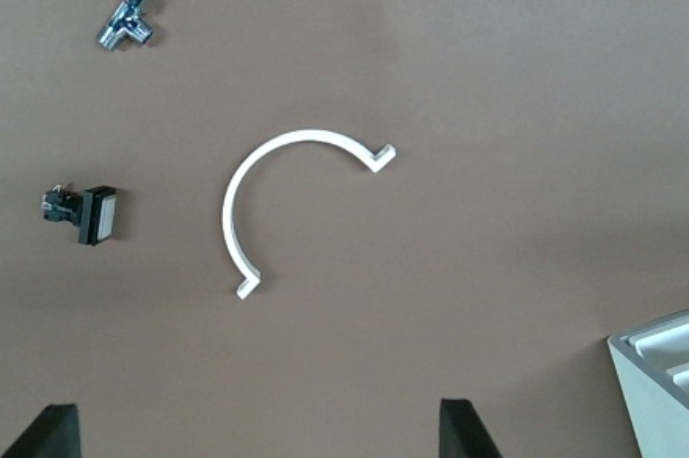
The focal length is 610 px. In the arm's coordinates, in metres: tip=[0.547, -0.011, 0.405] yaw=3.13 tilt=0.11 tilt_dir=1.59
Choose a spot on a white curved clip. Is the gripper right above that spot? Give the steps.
White curved clip: pixel (379, 160)
Where the gripper would land: (288, 163)
Offset right in the picture ~ 0.082 m
Offset up in the picture ~ 0.003 m
Picture right, in the arm's axes = (cos(yaw), sin(yaw)) = (cos(3.13), sin(3.13)) = (-1.000, 0.012)
Picture up, in the arm's axes = (-sin(yaw), cos(yaw)) = (-0.012, -1.000)
Move = offset right * picture right + offset up * picture up = 0.082 * (-1.000, 0.012) + 0.003 * (-0.012, -1.000) = (-0.082, -0.002) m
New position = tip + move = (0.547, -0.011) + (-0.082, -0.002) = (0.465, -0.013) m
Length of the move = sqrt((-0.082)**2 + (-0.002)**2) = 0.082 m
Lined up (within 0.02 m)? 0.082 >= 0.02, so no
